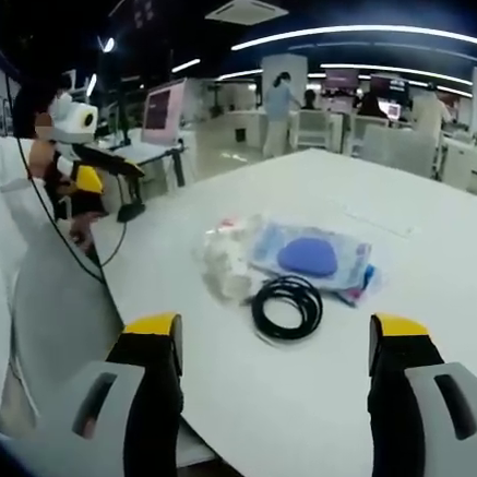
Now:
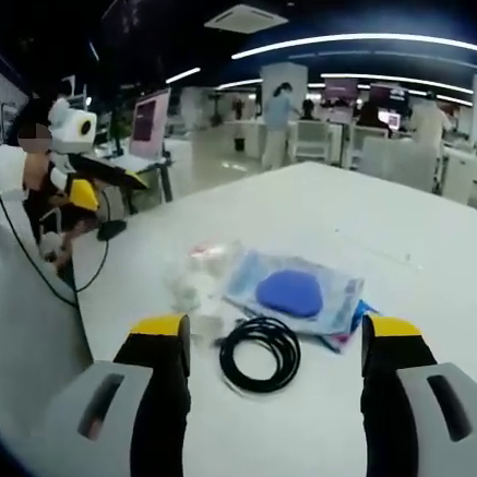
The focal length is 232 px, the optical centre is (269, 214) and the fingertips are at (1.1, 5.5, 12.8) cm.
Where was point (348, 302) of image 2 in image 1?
[360, 262]
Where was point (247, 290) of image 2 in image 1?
[269, 257]
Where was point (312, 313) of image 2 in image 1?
[329, 273]
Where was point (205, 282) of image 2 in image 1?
[234, 247]
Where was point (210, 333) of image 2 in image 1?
[239, 293]
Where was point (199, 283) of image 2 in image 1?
[229, 248]
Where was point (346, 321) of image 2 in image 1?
[359, 277]
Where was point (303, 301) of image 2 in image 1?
[320, 264]
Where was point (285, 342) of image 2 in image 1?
[307, 298]
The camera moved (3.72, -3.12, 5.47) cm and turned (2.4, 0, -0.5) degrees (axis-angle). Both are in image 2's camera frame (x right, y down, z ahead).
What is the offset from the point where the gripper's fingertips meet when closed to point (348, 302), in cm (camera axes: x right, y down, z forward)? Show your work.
In image 1: (360, 262)
Lens distortion: too large to triangulate
Depth by eye ≈ 30.7 cm
Right of the camera ≈ 11.6 cm
Down from the camera ≈ 13.0 cm
From the fingertips = (right, down, depth) − fingertips = (11.6, 13.0, 30.7) − (1.1, 5.5, 12.8) = (10.5, 7.5, 17.9) cm
If I closed now, would that point be between the fingertips? no
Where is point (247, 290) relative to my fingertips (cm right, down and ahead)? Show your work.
In image 1: (269, 257)
Lens distortion: too large to triangulate
Depth by eye ≈ 37.9 cm
Right of the camera ≈ -3.8 cm
Down from the camera ≈ 13.1 cm
From the fingertips = (right, down, depth) − fingertips = (-3.8, 13.1, 37.9) − (1.1, 5.5, 12.8) = (-4.9, 7.6, 25.1) cm
If I closed now, would that point be between the fingertips? no
